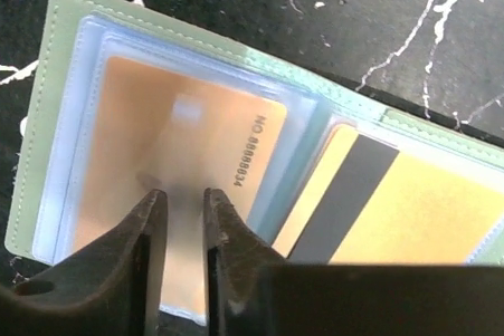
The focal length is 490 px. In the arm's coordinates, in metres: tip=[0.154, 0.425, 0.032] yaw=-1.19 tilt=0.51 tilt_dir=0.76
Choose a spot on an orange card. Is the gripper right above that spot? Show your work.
Orange card: pixel (180, 127)
Where the gripper would land: (187, 189)
Error right in the image ≈ -0.002 m
Error up in the image ≈ 0.020 m
Image right, in the arm's axes = (cos(yaw), sin(yaw)) = (cos(-1.19), sin(-1.19)) = (0.372, -0.928)
Image up, in the arm's axes = (-sin(yaw), cos(yaw)) = (0.928, 0.372)
Move = error right × image right + error up × image up = -0.002 × (0.372, -0.928) + 0.020 × (0.928, 0.372) = (0.018, 0.009) m
New position = tip + move = (0.154, 0.425) + (0.018, 0.009) = (0.172, 0.434) m
Length of the move = √(0.018² + 0.009²) = 0.02012 m
Lined up (within 0.02 m)? 0.02012 ≥ 0.02, so no
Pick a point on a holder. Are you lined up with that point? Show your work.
Holder: pixel (32, 172)
Where the gripper would land: (187, 189)
Error right in the image ≈ -0.056 m
Error up in the image ≈ -0.001 m
Image right, in the arm's axes = (cos(yaw), sin(yaw)) = (cos(-1.19), sin(-1.19)) = (0.372, -0.928)
Image up, in the arm's axes = (-sin(yaw), cos(yaw)) = (0.928, 0.372)
Move = error right × image right + error up × image up = -0.056 × (0.372, -0.928) + (-0.001) × (0.928, 0.372) = (-0.022, 0.052) m
New position = tip + move = (0.154, 0.425) + (-0.022, 0.052) = (0.132, 0.477) m
Length of the move = √((-0.022)² + 0.052²) = 0.056 m
Lined up (within 0.02 m)? 0.056 ≥ 0.02, so no
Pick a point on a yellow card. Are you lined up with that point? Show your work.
Yellow card: pixel (427, 211)
Where the gripper would land: (187, 189)
Error right in the image ≈ 0.074 m
Error up in the image ≈ -0.003 m
Image right, in the arm's axes = (cos(yaw), sin(yaw)) = (cos(-1.19), sin(-1.19)) = (0.372, -0.928)
Image up, in the arm's axes = (-sin(yaw), cos(yaw)) = (0.928, 0.372)
Move = error right × image right + error up × image up = 0.074 × (0.372, -0.928) + (-0.003) × (0.928, 0.372) = (0.025, -0.070) m
New position = tip + move = (0.154, 0.425) + (0.025, -0.070) = (0.179, 0.355) m
Length of the move = √(0.025² + (-0.070)²) = 0.074 m
Lined up (within 0.02 m)? 0.074 ≥ 0.02, so no
